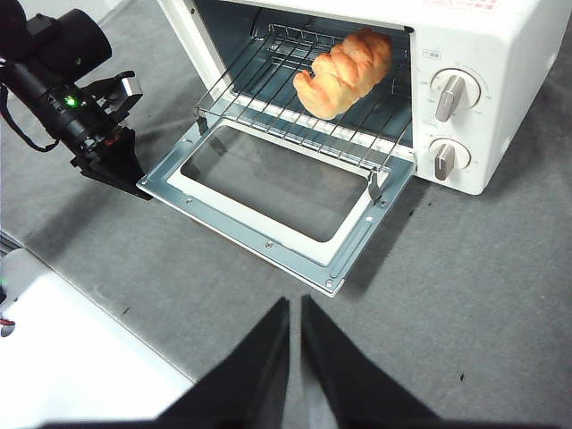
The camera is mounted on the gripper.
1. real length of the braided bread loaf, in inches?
Around 4.3 inches, longest side.
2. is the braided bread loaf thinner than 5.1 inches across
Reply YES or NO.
YES
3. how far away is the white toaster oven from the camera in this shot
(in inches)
Its depth is about 19.1 inches.
